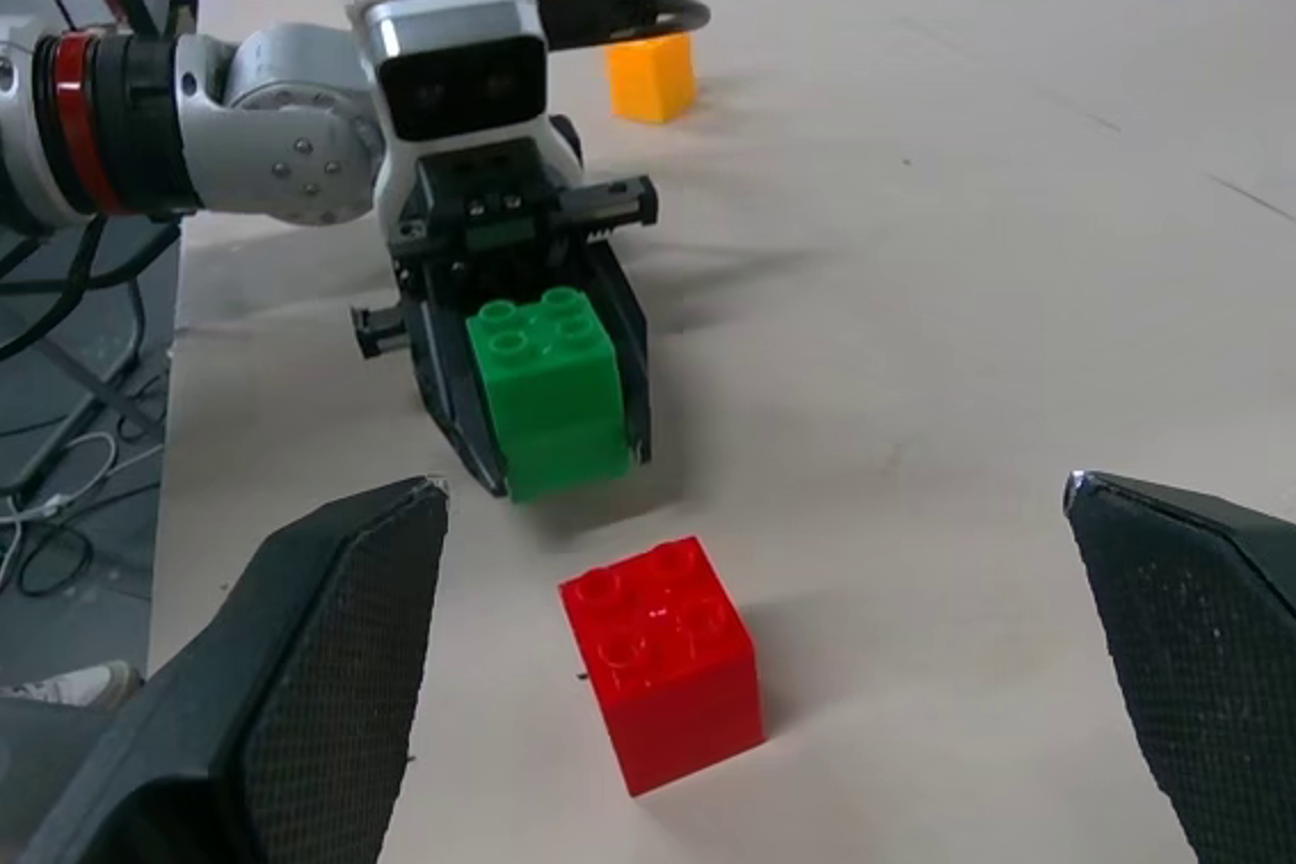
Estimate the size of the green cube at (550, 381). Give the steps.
True size ≈ 4.5 cm
Edge pixels: (532, 305), (576, 483)
Size in pixels = √((576 − 532)² + (483 − 305)²) = 183 px
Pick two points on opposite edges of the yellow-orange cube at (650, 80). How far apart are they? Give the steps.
True size ≈ 4.0 cm
Edge pixels: (610, 86), (694, 75)
Size in pixels = √((694 − 610)² + (86 − 75)²) = 85 px
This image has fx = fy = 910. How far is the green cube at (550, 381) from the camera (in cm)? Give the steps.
Depth = focal length × true size ÷ size in pixels = 910 × 4.5 ÷ 183 = 22.4 cm
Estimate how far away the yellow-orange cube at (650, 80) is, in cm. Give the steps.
Depth = focal length × true size ÷ size in pixels = 910 × 4.0 ÷ 85 = 42.8 cm
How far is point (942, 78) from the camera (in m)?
0.427
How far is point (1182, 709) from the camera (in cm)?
8.0
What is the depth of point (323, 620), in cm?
6.7
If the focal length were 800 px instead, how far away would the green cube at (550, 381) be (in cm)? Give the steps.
Depth = focal length × true size ÷ size in pixels = 800 × 4.5 ÷ 183 = 19.7 cm
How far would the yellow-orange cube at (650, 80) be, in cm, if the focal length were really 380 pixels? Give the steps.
Depth = focal length × true size ÷ size in pixels = 380 × 4.0 ÷ 85 = 17.9 cm
